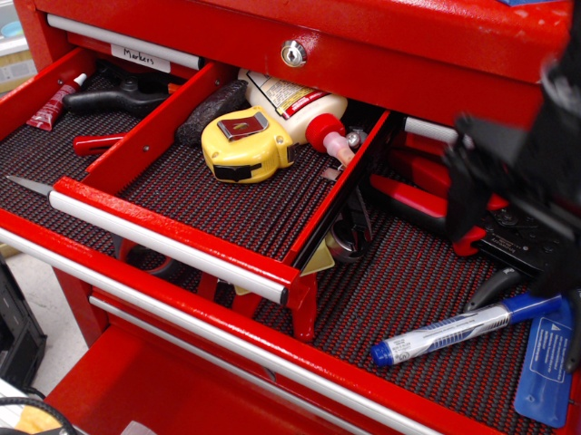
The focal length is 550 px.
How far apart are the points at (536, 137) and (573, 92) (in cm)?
2.8
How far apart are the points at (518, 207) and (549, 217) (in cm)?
1.5
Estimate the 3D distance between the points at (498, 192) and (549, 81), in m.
0.072
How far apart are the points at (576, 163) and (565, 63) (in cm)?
4.2
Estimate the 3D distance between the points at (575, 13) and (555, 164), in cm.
6.1
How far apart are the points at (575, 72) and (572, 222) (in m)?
0.073
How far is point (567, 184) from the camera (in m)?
0.237
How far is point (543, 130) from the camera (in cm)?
23.2
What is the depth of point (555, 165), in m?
0.236
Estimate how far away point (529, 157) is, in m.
0.244
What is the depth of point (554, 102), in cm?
21.4
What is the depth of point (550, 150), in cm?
23.5
